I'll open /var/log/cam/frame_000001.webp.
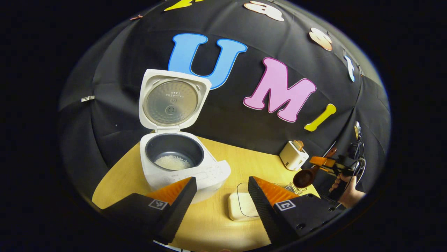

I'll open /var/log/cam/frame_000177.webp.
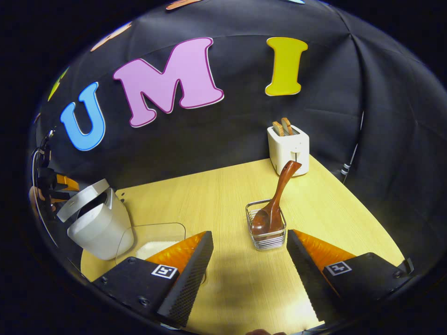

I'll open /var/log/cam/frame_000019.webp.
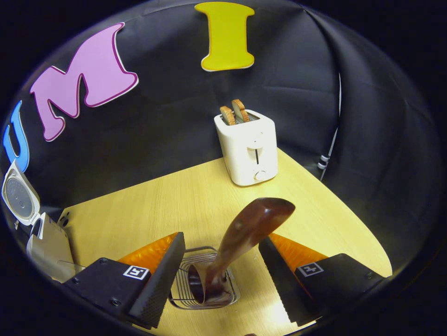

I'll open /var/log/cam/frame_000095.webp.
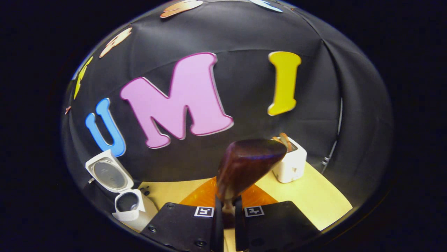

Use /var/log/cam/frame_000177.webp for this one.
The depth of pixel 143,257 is thirty-two centimetres.
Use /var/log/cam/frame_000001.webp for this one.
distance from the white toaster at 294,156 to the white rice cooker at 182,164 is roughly sixty-seven centimetres
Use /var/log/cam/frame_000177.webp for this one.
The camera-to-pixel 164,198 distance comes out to fifty-eight centimetres.
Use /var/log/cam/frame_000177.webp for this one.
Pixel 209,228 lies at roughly forty centimetres from the camera.
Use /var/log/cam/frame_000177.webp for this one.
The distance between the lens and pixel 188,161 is sixty-four centimetres.
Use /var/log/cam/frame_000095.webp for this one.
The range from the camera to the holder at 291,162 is thirty-five centimetres.
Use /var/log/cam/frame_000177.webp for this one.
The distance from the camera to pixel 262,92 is forty-seven centimetres.
